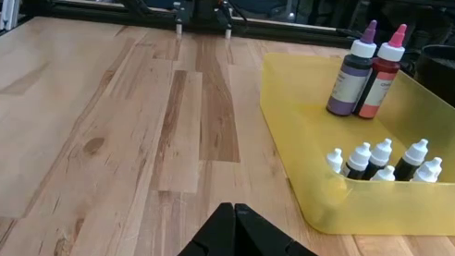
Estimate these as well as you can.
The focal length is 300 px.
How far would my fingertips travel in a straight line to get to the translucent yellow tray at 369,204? 16.5 cm
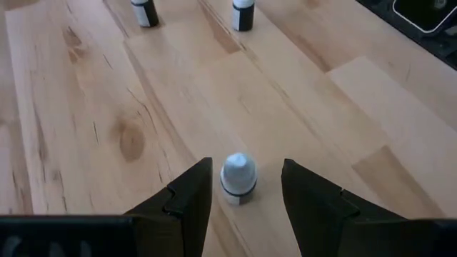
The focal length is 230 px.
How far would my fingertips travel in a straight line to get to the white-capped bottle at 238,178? 0.7 cm
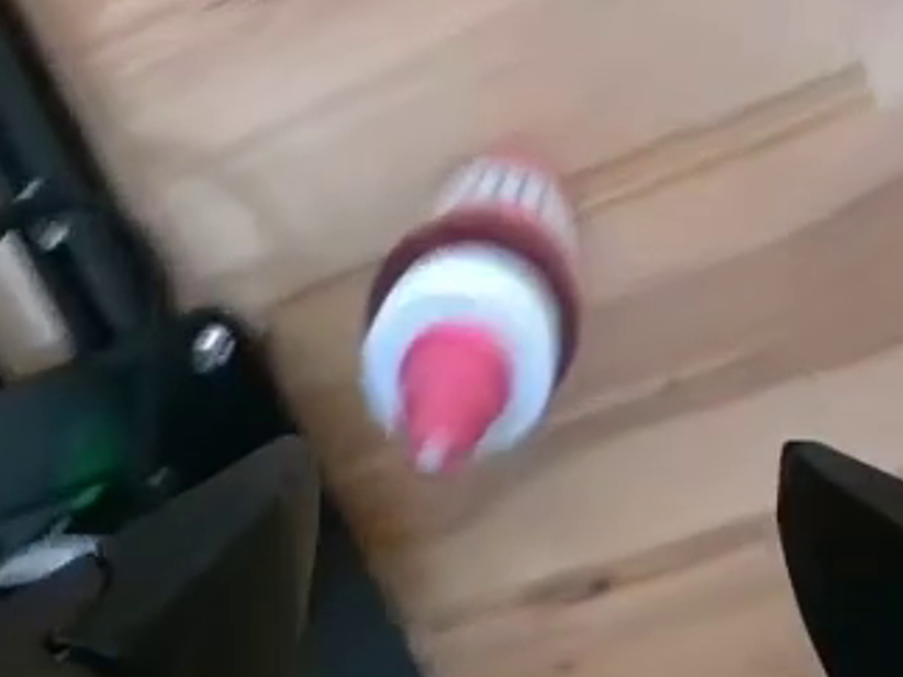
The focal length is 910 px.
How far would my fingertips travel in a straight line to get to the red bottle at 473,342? 2.4 cm
